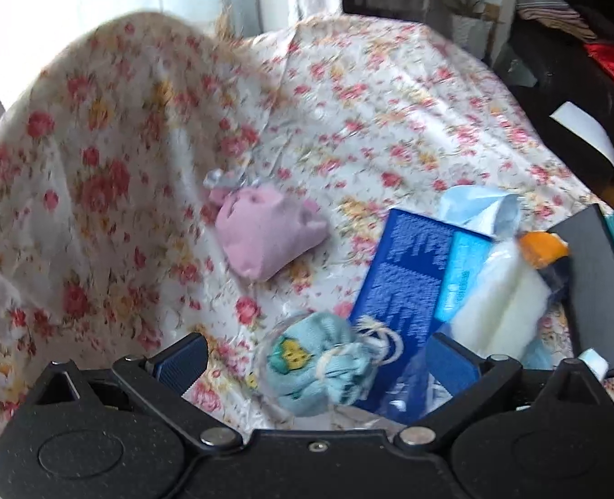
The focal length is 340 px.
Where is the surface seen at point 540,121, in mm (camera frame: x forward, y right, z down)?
(557, 492, -276)

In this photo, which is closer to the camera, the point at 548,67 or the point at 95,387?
the point at 95,387

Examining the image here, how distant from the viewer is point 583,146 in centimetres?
51.5

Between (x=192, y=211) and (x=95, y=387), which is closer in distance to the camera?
(x=95, y=387)

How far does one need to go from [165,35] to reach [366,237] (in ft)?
1.05

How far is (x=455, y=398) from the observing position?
0.07 m

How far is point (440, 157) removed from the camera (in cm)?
35.5

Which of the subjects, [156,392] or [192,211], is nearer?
[156,392]

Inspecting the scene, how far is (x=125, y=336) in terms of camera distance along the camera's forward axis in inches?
8.93

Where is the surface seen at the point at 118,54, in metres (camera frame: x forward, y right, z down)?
(0.242, -0.177, -0.182)

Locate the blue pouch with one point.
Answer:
(316, 366)

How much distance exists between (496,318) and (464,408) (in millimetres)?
127

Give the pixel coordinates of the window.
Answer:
[86,25]

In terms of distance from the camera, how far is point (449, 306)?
0.649 ft

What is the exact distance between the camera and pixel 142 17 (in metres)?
0.28

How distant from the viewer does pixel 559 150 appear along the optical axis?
1.668ft

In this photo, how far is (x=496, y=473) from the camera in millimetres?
41

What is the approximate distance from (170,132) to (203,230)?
10.1cm

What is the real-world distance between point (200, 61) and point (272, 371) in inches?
14.52
